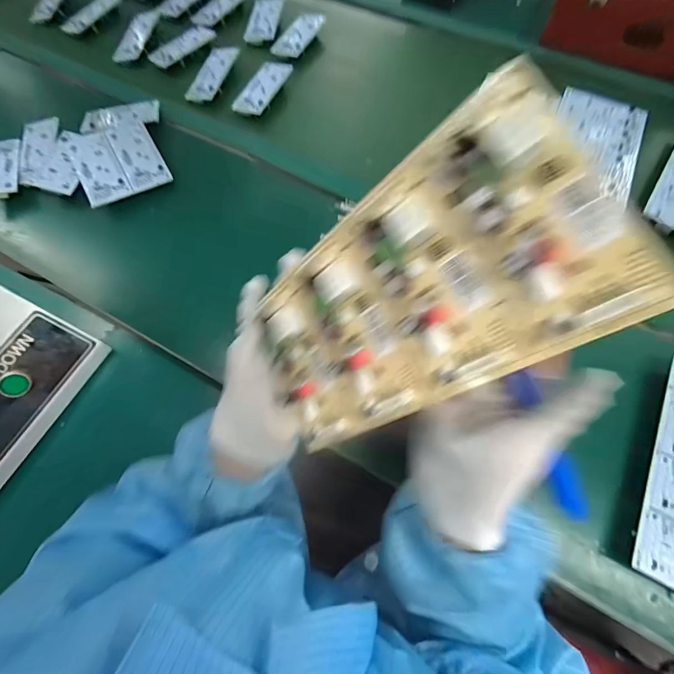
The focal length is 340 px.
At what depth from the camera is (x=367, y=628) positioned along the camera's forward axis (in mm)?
217

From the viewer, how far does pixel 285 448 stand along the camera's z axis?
0.26 metres

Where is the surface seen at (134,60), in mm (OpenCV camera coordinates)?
(-350, -478, 591)

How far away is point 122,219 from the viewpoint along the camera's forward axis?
537 millimetres

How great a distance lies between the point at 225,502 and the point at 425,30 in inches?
33.83

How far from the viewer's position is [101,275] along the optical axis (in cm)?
58.6

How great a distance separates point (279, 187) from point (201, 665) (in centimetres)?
67.2

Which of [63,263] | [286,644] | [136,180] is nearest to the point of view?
[286,644]

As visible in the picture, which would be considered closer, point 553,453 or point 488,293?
point 488,293

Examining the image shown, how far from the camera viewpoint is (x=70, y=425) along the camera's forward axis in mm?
445

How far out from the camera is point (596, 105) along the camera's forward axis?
509mm

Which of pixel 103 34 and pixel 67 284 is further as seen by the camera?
pixel 103 34

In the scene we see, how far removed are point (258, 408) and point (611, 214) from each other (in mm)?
228

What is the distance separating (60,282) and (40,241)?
0.07m

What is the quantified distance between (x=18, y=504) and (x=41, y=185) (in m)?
0.42

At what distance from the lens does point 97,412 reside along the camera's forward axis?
0.47 meters

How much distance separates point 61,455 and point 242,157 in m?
0.53

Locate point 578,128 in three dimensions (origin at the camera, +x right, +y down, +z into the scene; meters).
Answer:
(0.352, -0.305, 0.498)

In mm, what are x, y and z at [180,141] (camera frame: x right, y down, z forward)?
(-249, -312, 546)

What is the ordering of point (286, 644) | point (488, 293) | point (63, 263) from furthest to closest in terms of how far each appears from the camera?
point (63, 263) → point (286, 644) → point (488, 293)

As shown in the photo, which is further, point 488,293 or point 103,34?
point 103,34

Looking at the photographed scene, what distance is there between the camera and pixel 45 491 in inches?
17.22

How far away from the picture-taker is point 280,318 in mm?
244
